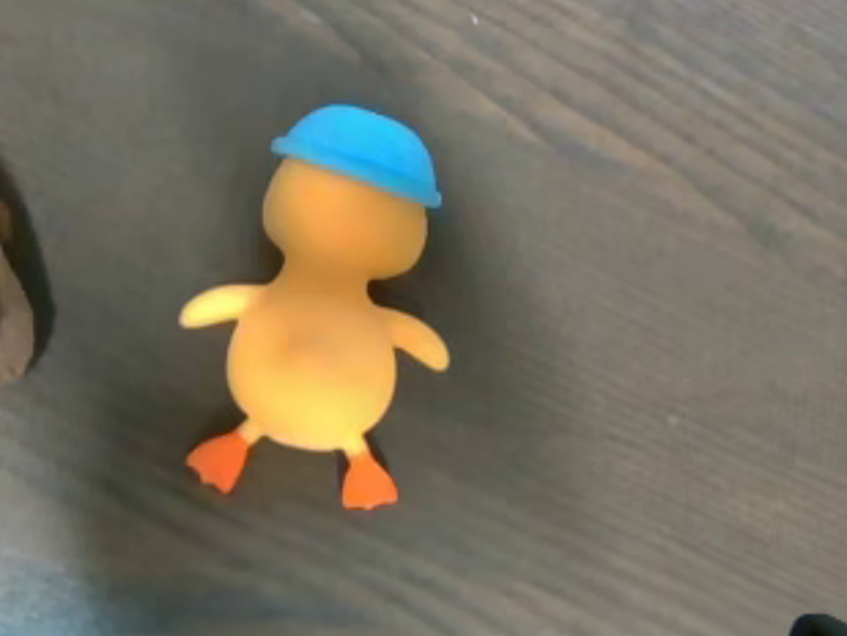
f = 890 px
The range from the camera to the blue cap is 26 centimetres.
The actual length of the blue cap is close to 4 centimetres.
